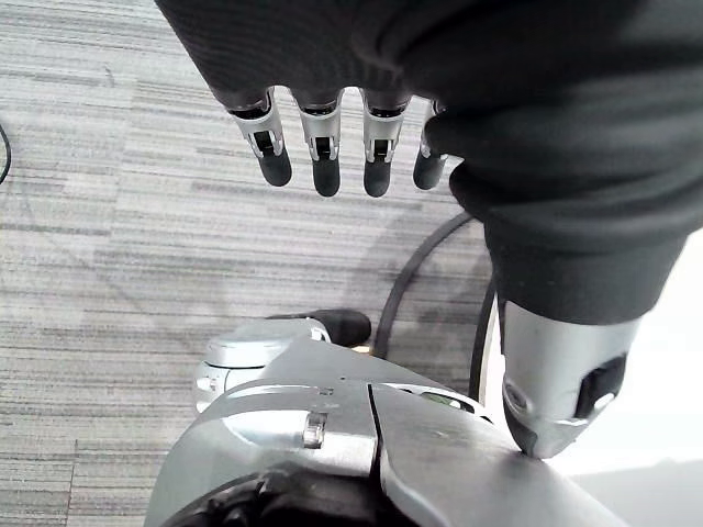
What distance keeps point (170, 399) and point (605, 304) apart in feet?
2.031

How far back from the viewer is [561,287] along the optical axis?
0.062 m

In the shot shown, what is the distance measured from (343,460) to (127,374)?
1.936 ft

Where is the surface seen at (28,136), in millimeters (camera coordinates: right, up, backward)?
(-567, 233, -560)

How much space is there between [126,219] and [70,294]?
149mm

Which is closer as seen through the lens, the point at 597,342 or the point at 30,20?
the point at 597,342

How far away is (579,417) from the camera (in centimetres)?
8.1

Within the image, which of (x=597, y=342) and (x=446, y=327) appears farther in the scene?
(x=446, y=327)

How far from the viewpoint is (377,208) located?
0.603 m

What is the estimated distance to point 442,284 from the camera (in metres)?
0.600

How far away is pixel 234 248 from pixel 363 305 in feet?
0.791

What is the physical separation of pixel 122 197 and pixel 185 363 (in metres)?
0.302

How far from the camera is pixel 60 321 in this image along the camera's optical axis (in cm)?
53.1

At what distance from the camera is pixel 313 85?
89 mm

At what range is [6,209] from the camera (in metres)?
0.542

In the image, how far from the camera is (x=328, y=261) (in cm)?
57.9

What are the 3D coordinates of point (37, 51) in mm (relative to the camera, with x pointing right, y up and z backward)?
(-575, 396, -578)

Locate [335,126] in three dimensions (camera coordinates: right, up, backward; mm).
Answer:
(-12, 70, -158)

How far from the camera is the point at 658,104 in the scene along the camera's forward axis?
44 mm

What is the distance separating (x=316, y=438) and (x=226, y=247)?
0.532 m
